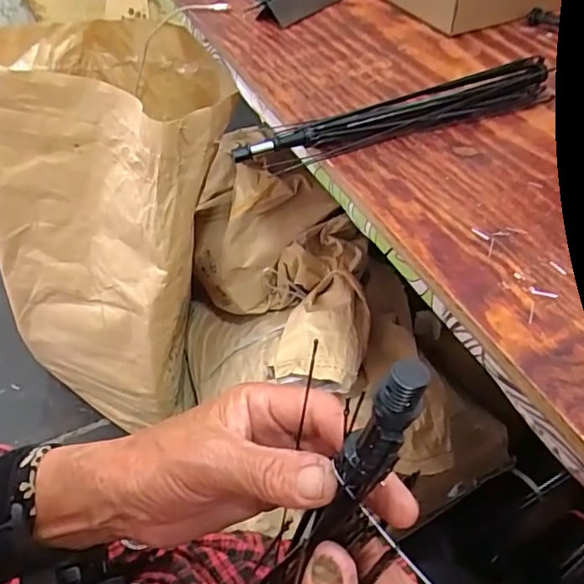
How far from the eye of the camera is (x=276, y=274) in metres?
0.86

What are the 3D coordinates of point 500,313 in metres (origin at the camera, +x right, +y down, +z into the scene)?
(0.143, 0.015, 0.377)

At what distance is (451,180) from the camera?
48.5 centimetres

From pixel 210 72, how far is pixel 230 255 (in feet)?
1.17

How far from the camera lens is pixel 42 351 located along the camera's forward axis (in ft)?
3.46

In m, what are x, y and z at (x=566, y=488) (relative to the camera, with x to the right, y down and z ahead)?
(0.507, 0.363, 1.016)

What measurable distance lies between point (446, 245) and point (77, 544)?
317mm

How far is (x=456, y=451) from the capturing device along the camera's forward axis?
3.130ft

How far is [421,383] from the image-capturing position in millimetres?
176

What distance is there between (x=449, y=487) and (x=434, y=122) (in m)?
0.66

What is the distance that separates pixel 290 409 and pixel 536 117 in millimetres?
462

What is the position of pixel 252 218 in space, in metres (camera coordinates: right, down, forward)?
(-0.060, -0.111, 0.832)

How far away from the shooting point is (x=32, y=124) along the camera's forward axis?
753 millimetres

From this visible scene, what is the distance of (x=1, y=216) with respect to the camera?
863 millimetres

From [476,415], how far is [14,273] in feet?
2.76

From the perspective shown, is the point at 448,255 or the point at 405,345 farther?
the point at 405,345

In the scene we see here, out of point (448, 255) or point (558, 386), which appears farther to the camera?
point (448, 255)

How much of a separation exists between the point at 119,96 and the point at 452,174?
1.484 feet

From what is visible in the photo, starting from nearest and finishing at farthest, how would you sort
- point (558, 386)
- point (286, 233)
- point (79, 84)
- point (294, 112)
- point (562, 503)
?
point (558, 386), point (294, 112), point (79, 84), point (286, 233), point (562, 503)

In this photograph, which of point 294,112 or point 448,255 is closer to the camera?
point 448,255

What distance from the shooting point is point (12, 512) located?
0.28 meters

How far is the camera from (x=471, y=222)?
1.458 ft

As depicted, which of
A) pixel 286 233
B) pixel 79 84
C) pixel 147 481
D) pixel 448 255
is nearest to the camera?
pixel 147 481
